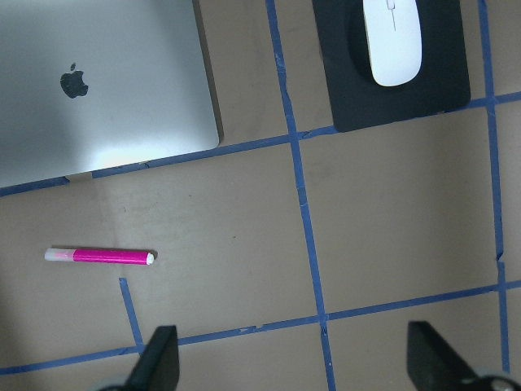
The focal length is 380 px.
Ignoring left-right and up-down, how far ahead of the fingers along the gripper's pointing direction is the mouse?
approx. 274 millimetres
In the image seen by the wrist camera, must the arm shift upward or downward to aim at the mouse?
up
Side offset from my fingertips to the mouse?
right by 122 millimetres
